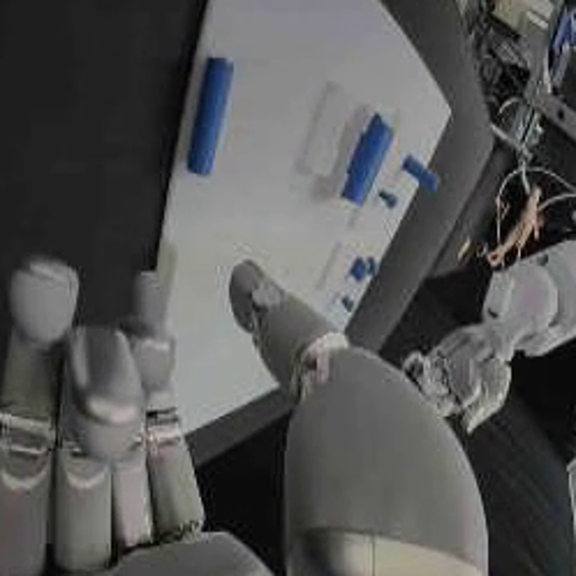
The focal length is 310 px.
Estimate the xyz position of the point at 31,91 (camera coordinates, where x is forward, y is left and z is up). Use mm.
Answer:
(95, 102, 75)

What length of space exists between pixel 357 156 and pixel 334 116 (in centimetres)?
3.4

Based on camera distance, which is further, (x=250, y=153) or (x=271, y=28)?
(x=250, y=153)

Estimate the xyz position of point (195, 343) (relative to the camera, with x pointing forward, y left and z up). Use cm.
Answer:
(26.0, 8.0, -3.8)

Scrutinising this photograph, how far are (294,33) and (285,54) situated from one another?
13mm

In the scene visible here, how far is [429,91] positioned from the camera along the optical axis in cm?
33.6

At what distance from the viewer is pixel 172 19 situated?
128 mm

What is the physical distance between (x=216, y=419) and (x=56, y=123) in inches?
13.45

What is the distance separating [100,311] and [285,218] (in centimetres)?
15.8

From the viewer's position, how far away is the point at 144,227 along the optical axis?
0.573 feet

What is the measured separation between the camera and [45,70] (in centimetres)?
9.6

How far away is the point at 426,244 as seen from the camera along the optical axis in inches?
26.12

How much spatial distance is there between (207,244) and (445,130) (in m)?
0.397

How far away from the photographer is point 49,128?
0.355ft

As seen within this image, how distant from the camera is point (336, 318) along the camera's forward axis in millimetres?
475

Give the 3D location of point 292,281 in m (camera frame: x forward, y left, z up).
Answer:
(0.327, -0.005, 0.006)

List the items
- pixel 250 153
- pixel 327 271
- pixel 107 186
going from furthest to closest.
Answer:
pixel 327 271, pixel 250 153, pixel 107 186

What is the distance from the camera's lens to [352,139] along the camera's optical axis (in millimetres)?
274

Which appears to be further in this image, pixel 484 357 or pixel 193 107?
pixel 484 357

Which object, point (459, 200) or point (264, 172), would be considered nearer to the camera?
point (264, 172)

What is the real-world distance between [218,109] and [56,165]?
0.082m

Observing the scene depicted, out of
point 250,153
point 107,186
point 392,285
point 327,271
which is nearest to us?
point 107,186

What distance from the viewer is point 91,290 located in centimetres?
16.4
